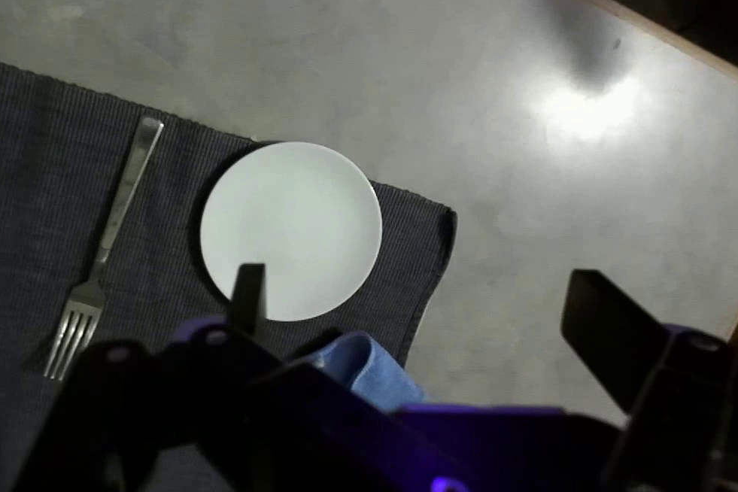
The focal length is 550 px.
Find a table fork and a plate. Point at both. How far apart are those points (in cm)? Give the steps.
Table fork: at (86, 299), depth: about 41.1 cm
Plate: at (293, 214), depth: about 42.5 cm
Gap in the image plane: about 16.5 cm
Depth gap = 42.5 - 41.1 = 1.4 cm
Distance = sqrt(gap in the image plane^2 + depth gap^2) = sqrt(16.5^2 + 1.4^2) = 16.6 cm
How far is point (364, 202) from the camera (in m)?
0.430
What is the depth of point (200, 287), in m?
0.428
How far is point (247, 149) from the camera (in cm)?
41.1
